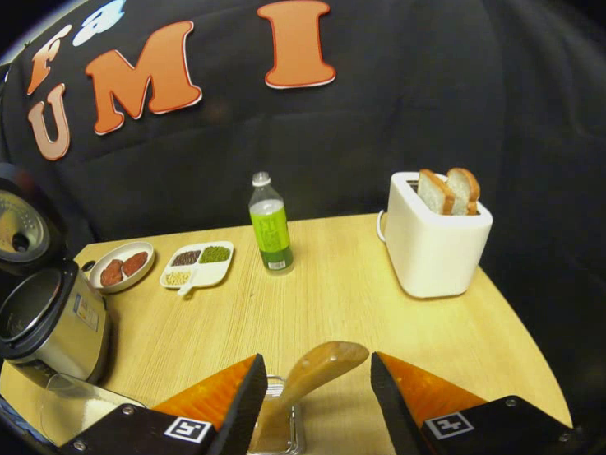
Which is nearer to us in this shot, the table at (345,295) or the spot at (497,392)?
It looks like the spot at (497,392) is nearer.

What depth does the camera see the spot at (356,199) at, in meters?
Its depth is about 0.712 meters.

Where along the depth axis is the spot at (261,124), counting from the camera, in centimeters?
Roughly 60.3 centimeters.

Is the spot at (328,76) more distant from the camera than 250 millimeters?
yep

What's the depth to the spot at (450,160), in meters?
0.637 meters from the camera.

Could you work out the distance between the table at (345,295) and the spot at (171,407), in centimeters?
Just about 37.3 centimeters.

